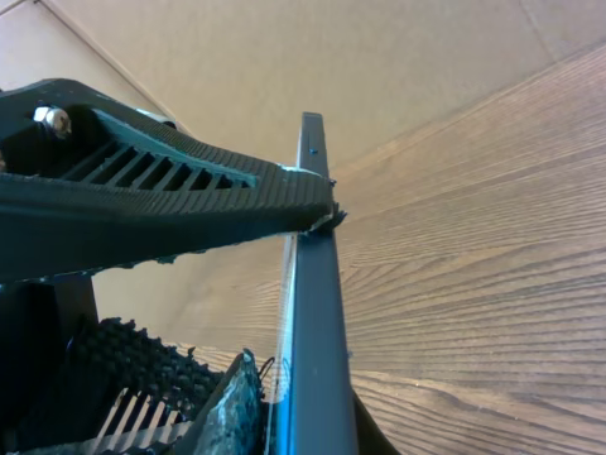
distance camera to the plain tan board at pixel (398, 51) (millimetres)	531
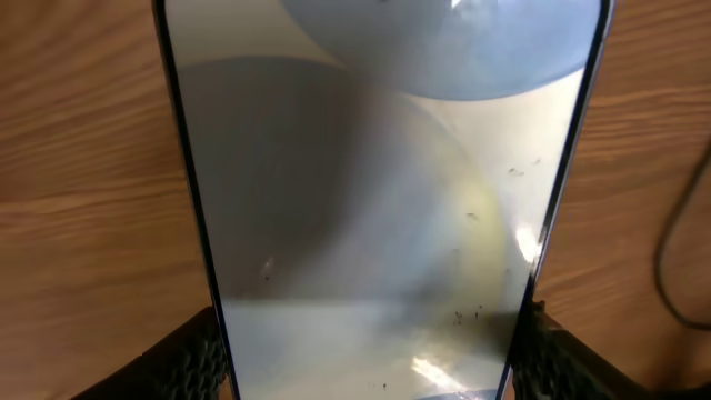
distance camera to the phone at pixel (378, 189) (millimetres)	72
